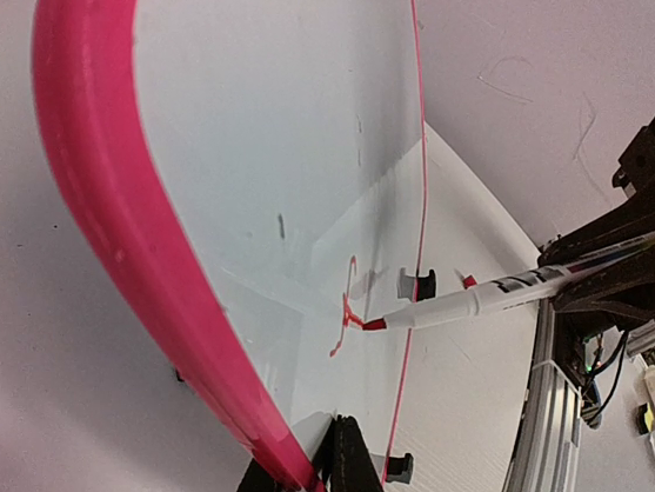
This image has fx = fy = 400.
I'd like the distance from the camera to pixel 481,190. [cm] about 60.6 cm
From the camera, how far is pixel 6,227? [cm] about 19.2 cm
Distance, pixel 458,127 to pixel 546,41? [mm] about 214 mm
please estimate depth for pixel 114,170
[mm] about 39 mm
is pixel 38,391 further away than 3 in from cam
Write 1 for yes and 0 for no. 1
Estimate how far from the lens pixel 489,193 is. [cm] about 62.1 cm
